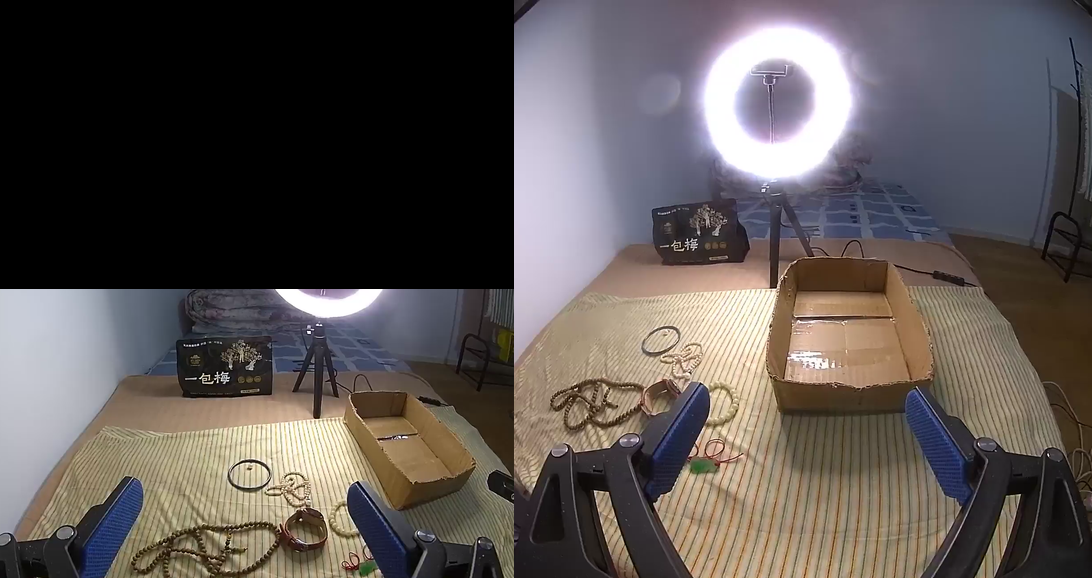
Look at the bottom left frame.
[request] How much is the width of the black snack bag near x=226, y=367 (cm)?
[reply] 15.1 cm
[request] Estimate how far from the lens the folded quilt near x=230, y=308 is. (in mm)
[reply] 1224 mm
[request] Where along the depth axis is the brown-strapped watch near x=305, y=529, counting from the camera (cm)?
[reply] 30.2 cm
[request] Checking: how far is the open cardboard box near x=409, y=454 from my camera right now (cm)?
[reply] 39.4 cm
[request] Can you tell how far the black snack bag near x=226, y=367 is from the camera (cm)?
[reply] 60.8 cm
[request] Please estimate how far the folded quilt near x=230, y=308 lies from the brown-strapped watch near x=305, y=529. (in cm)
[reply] 115.8 cm
